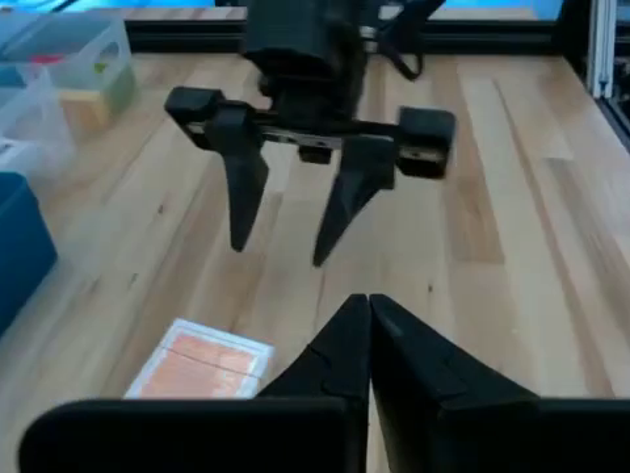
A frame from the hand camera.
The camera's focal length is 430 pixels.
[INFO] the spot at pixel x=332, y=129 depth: 26 cm
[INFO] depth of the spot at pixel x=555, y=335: 26 cm
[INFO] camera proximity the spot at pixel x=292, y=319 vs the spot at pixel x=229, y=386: The spot at pixel x=229, y=386
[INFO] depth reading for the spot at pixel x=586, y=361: 25 cm
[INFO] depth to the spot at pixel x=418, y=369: 7 cm
